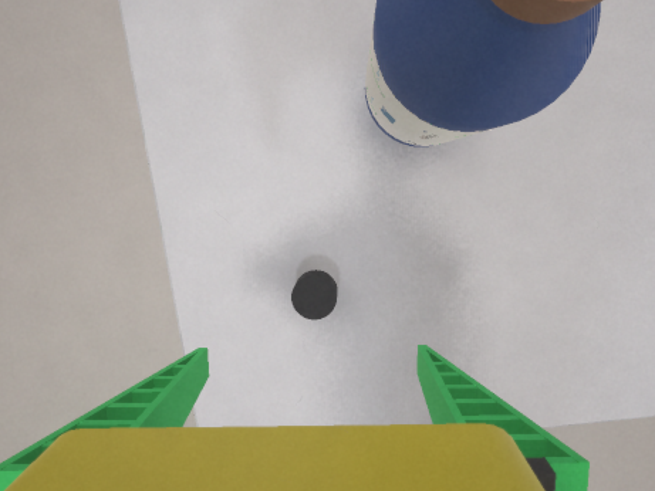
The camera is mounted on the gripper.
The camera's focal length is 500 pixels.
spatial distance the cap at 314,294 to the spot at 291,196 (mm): 56
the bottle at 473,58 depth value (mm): 116
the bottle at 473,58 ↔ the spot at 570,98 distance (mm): 178
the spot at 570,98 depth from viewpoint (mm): 262
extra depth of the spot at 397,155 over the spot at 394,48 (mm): 137
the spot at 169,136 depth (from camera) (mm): 276
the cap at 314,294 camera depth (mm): 270
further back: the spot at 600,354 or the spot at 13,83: spot at 13,83
